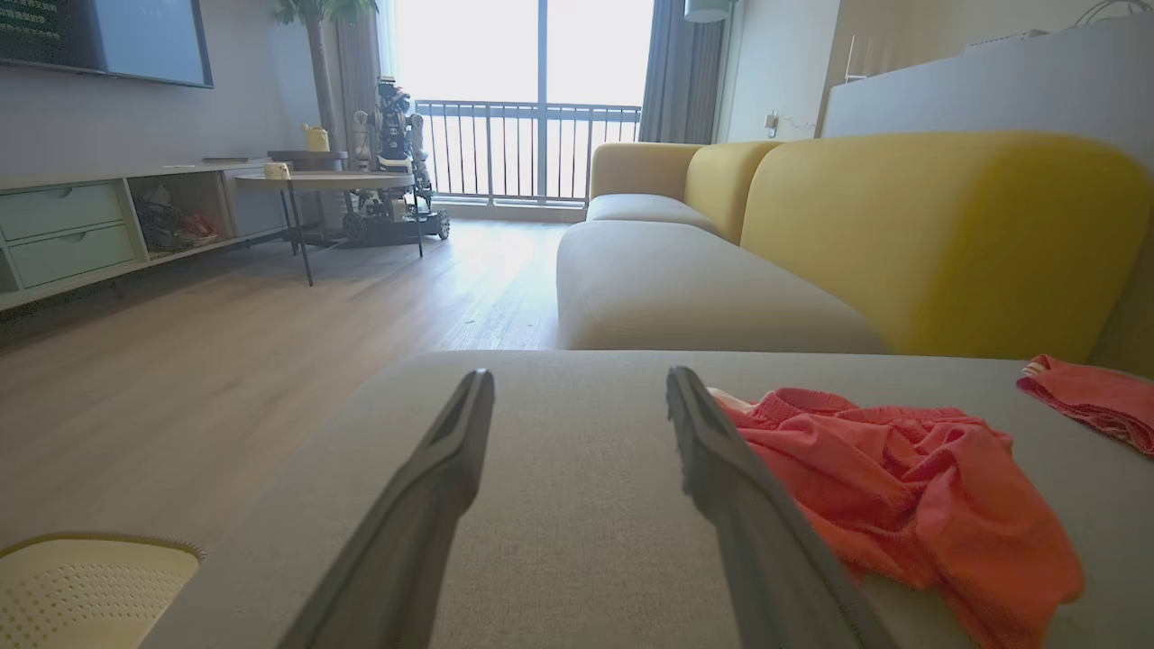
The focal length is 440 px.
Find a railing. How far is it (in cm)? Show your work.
Pixel: (507, 147)
Edge pixels: (526, 198), (528, 103)
Size in pixels = √((528 - 526)² + (198 - 103)²) = 95 px
Physical size ≈ 81.1 cm
Depth = focal length × physical size / size in pixels = 440 × 81.1 / 95 = 375.6 cm
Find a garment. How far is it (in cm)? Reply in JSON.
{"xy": [923, 506], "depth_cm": 24.6}
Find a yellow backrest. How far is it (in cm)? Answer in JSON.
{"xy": [967, 233], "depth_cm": 68.8}
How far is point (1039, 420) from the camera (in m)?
0.410
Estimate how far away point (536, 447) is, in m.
0.365
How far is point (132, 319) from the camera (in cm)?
158.4
